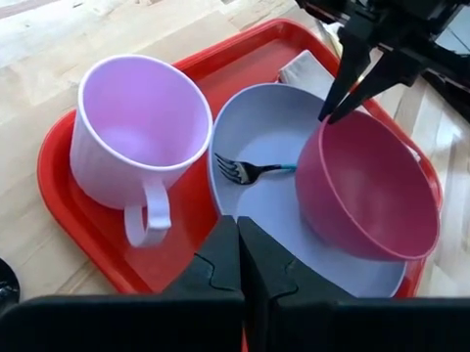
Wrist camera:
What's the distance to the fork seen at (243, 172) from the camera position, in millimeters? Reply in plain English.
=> The fork seen at (243, 172) sits 317 millimeters from the camera.
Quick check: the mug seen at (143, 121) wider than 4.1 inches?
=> nope
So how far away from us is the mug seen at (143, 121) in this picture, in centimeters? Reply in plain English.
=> The mug seen at (143, 121) appears at a camera distance of 26.2 centimeters.
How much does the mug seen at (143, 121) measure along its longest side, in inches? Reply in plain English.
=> The overall length of the mug seen at (143, 121) works out to 4.4 inches.
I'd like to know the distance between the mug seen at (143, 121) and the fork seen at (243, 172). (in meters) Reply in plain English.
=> Going straight from the mug seen at (143, 121) to the fork seen at (243, 172) covers 0.112 meters.
